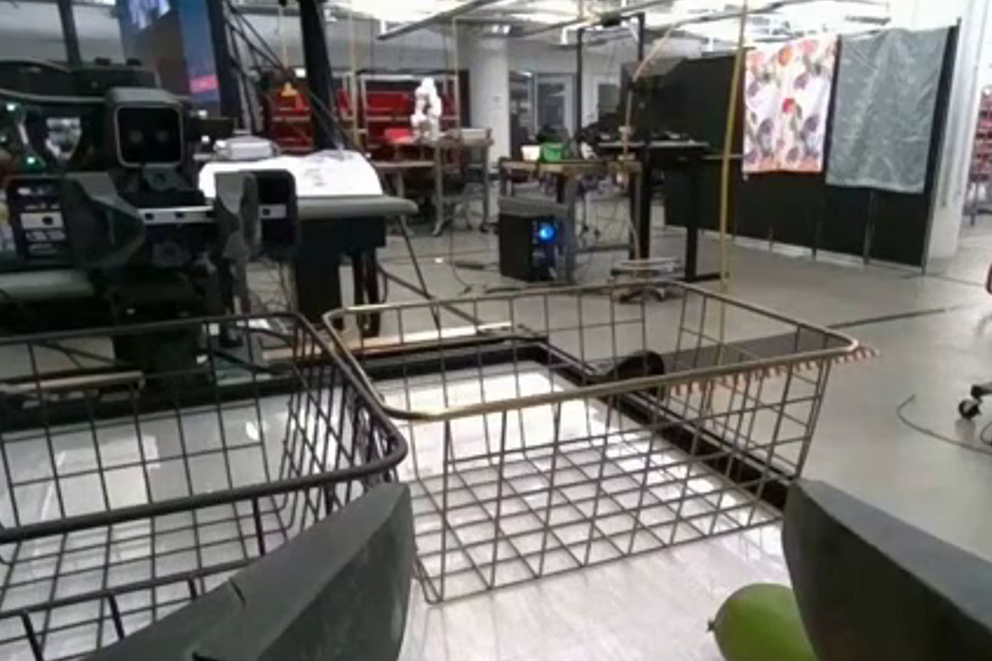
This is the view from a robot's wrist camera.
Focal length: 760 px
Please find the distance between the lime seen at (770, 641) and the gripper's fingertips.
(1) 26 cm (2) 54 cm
(1) 26 cm
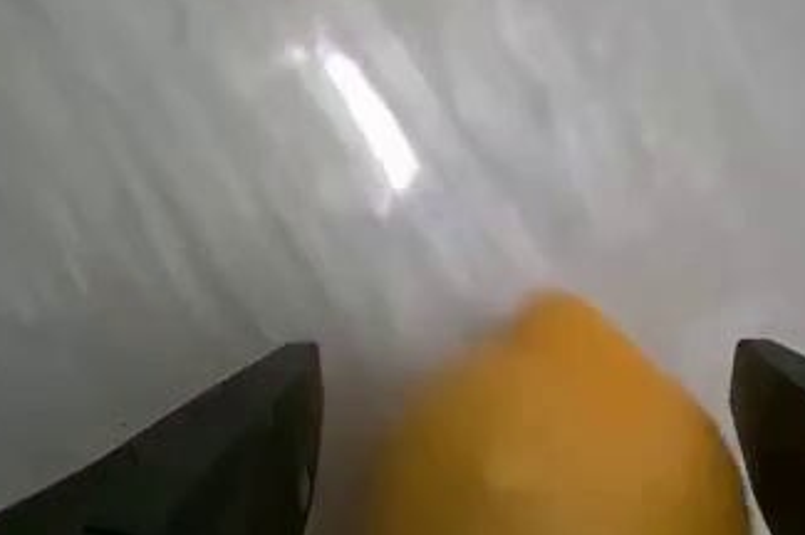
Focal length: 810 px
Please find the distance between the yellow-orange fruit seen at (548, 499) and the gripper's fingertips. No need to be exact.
2 cm
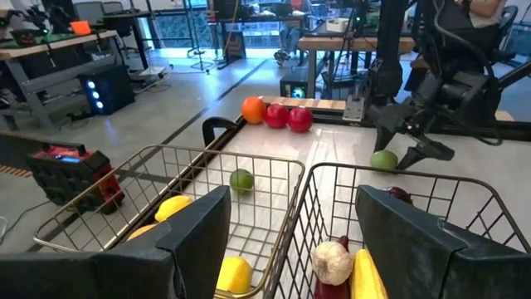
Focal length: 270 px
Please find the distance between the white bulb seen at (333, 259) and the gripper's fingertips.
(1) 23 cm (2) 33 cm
(1) 23 cm
